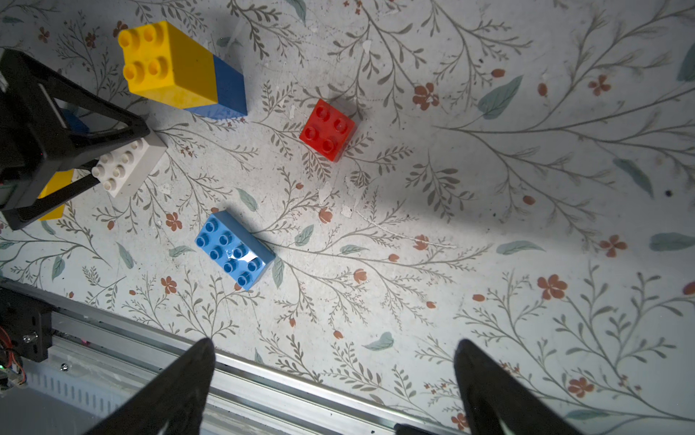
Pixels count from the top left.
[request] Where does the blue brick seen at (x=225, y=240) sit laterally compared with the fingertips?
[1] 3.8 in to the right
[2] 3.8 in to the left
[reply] 2
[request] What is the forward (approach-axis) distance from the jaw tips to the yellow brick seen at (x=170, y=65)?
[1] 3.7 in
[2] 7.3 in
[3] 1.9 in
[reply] 1
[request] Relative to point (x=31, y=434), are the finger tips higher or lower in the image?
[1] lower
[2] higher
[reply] 2
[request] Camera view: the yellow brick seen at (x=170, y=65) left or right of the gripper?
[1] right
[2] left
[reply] 2
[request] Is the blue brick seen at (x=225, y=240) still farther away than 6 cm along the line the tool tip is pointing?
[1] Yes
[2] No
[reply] 1
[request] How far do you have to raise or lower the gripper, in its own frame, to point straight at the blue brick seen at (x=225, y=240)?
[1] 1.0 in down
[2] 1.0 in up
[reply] 1
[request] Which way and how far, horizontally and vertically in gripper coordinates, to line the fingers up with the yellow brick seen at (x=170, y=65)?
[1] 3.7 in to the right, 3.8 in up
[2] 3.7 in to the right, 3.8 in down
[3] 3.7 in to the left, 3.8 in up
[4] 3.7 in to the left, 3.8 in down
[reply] 3
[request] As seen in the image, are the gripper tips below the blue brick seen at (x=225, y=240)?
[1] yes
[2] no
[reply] 1
